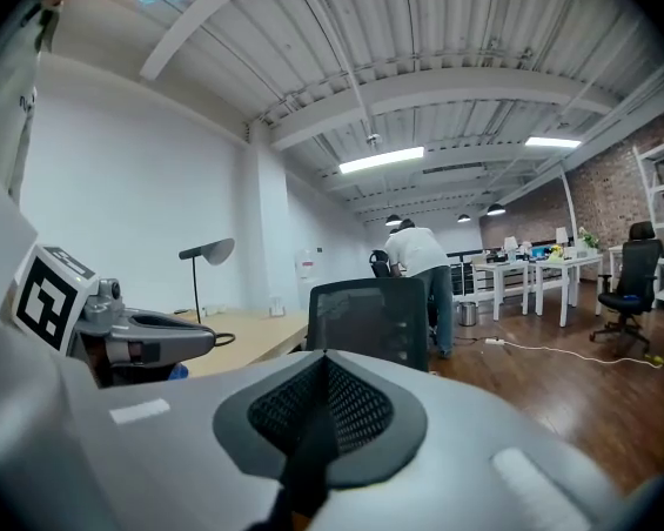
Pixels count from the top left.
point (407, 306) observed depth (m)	0.61
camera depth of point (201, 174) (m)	1.31
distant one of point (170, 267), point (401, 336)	point (170, 267)
